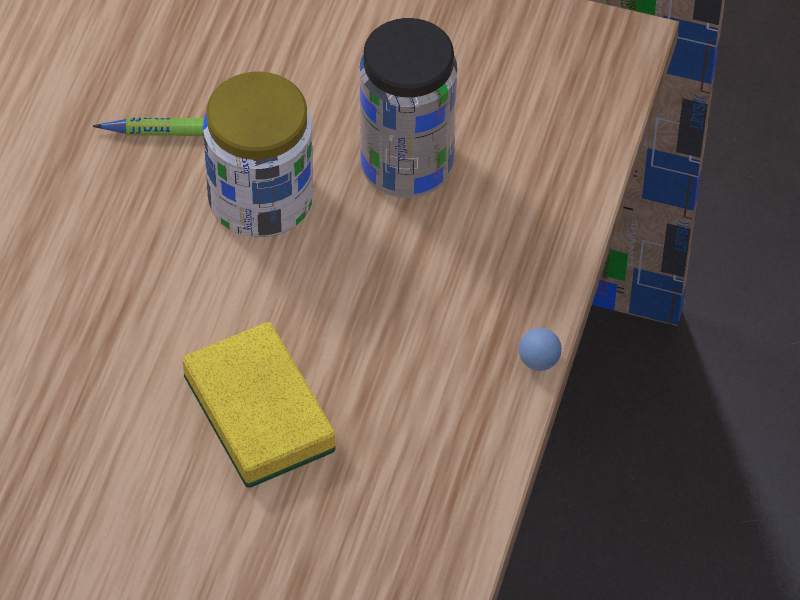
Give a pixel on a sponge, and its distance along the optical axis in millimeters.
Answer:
(259,404), 2457 millimeters

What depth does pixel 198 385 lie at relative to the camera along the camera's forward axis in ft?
8.10

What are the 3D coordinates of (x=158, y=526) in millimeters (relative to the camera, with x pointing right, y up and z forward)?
(-177, -166, 2427)

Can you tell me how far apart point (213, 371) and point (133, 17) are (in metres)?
0.37

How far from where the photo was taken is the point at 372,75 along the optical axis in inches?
98.08

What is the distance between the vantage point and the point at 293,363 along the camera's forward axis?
2479 millimetres

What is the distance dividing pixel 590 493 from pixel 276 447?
33.79 inches

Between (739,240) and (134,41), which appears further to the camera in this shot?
(739,240)

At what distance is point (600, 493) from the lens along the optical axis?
324.4 cm

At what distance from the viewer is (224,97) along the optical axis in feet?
8.23

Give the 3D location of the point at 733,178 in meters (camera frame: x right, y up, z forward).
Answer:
(0.350, 0.127, 3.465)

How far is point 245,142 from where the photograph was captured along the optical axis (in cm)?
248.5

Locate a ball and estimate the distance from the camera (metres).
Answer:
(540, 349), 2.482 metres

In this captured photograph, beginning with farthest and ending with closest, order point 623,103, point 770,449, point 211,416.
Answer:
point 770,449
point 623,103
point 211,416

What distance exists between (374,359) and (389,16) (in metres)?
0.34

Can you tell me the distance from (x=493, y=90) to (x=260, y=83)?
0.23m

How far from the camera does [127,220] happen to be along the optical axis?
101.75 inches

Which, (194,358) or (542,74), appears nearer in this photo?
(194,358)

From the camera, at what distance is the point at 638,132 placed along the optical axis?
2.64 metres
